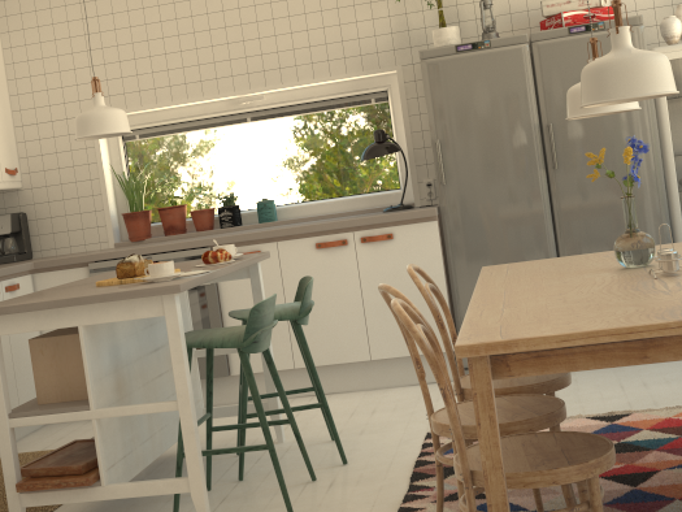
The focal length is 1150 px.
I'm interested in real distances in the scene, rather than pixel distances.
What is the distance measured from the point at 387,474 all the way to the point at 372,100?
116 inches

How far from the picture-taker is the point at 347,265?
6152 mm

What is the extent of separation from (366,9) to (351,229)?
1343mm

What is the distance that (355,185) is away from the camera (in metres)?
6.85

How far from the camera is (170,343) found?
3.94 meters

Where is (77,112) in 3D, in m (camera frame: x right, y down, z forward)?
(-1.59, -0.87, 6.89)

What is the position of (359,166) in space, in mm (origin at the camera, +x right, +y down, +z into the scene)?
(107, -529, 6838)

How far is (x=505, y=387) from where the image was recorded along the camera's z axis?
11.9 ft

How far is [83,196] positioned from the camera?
693cm

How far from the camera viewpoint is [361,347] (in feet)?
20.3

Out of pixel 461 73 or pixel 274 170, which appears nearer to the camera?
pixel 461 73

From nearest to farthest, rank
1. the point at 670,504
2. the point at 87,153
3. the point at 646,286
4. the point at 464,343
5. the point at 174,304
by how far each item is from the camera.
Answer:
the point at 464,343, the point at 646,286, the point at 670,504, the point at 174,304, the point at 87,153

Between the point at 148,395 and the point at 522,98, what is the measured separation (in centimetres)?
260

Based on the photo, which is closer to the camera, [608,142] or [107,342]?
[107,342]

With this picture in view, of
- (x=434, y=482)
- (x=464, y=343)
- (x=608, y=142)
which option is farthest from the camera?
(x=608, y=142)

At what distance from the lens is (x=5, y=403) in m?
4.06

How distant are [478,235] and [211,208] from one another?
168cm

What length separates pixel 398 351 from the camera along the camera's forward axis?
20.2 feet

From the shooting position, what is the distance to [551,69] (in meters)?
5.94

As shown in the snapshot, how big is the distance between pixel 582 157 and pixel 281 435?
2.14 m

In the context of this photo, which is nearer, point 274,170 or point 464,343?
point 464,343

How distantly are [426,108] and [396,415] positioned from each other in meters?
1.64

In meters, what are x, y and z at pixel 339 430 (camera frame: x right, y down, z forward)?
(-0.01, 0.80, 5.33)
